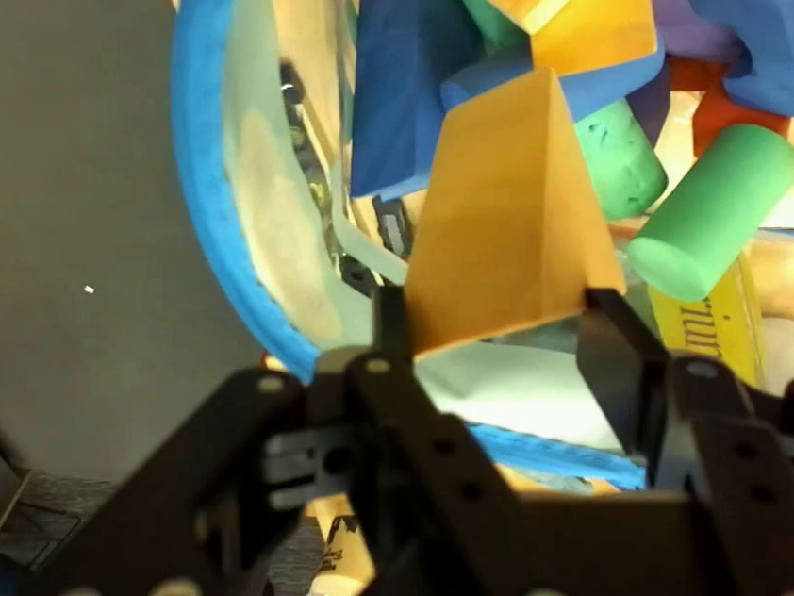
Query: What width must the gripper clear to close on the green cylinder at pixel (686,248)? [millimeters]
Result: Close to 36 mm.
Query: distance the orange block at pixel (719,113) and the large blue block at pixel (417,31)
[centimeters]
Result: About 14.7 cm, straight-line.
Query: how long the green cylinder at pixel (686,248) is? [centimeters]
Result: I'd say 8.2 cm.
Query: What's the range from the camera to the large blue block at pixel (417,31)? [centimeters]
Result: I'd estimate 28.2 cm.
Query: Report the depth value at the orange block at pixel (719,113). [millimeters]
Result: It's about 317 mm away.
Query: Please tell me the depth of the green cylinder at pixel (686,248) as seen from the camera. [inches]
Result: Looks like 11.2 in.
